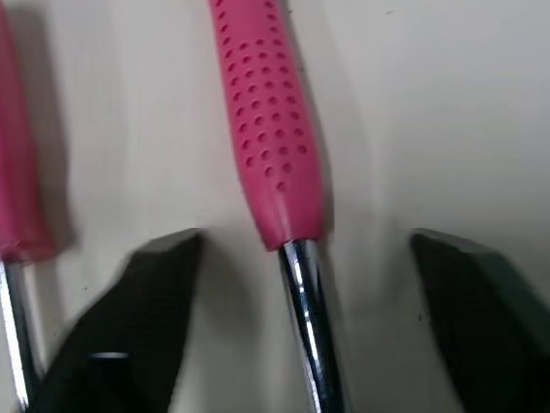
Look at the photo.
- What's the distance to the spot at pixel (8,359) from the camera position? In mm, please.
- It's 89 millimetres away.
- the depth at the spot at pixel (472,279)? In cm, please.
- It's roughly 7.3 centimetres from the lens.
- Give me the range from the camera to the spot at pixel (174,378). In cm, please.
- 7.9 centimetres, roughly.
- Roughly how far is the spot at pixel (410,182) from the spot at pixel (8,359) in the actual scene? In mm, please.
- About 108 millimetres apart.
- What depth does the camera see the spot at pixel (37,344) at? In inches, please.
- Around 3.5 inches.
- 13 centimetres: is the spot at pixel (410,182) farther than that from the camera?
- no
